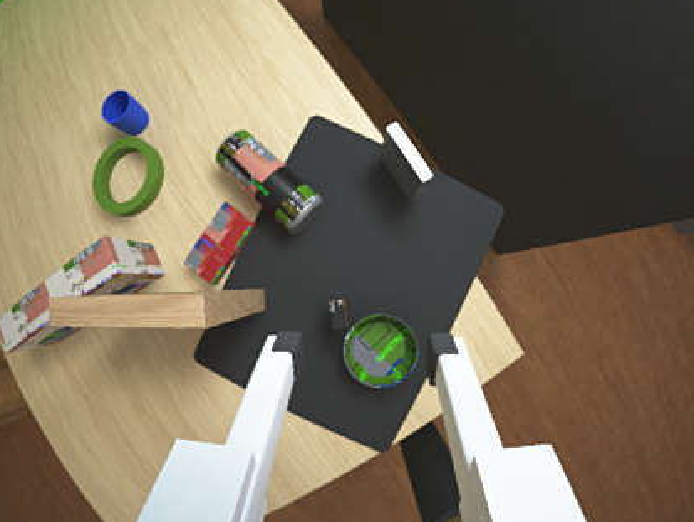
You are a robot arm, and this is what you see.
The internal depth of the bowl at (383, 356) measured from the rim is 2.6 cm.
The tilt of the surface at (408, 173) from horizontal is 89°.
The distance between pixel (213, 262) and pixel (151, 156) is 16.4 cm.
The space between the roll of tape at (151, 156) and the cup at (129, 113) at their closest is 0.8 cm.
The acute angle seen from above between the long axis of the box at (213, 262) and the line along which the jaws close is 55°.
